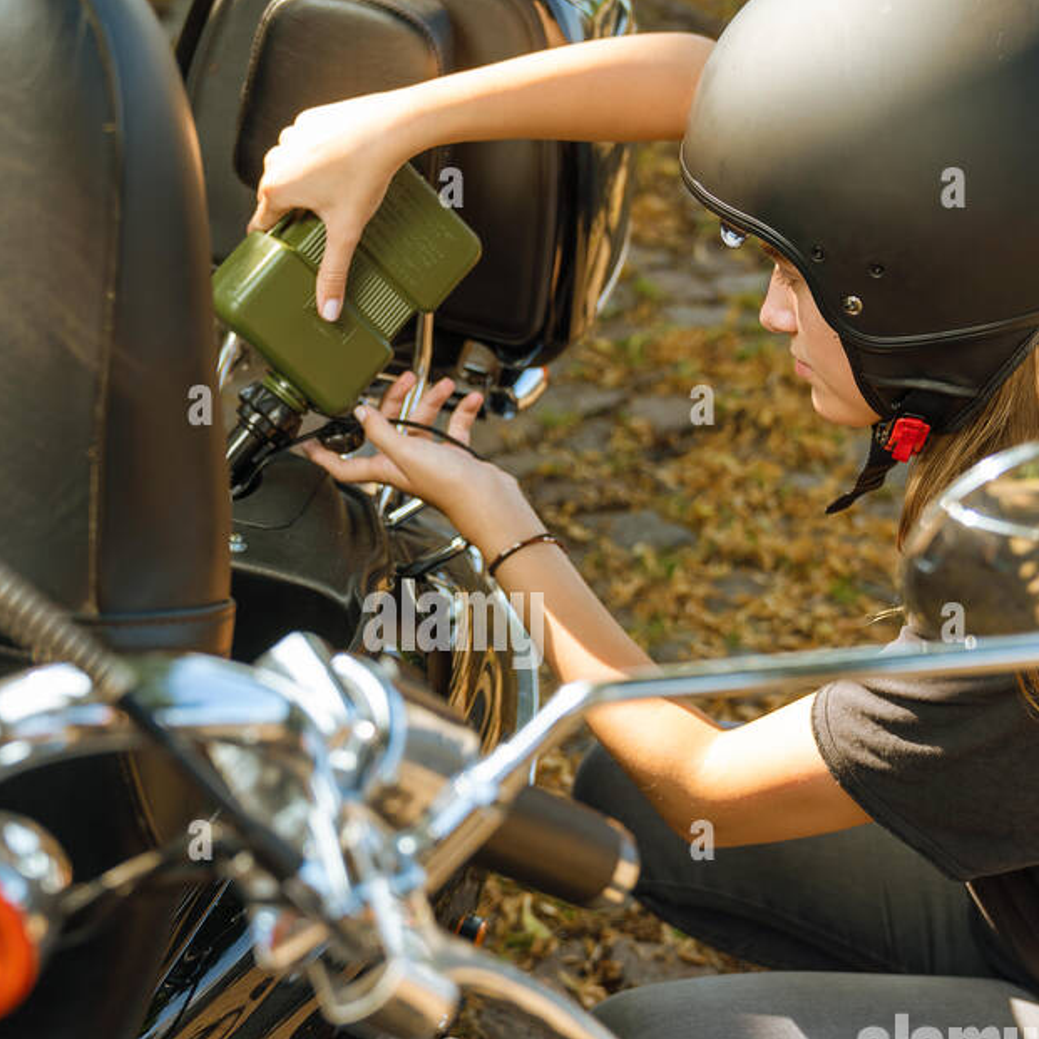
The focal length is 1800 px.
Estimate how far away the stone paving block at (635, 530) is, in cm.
387.3
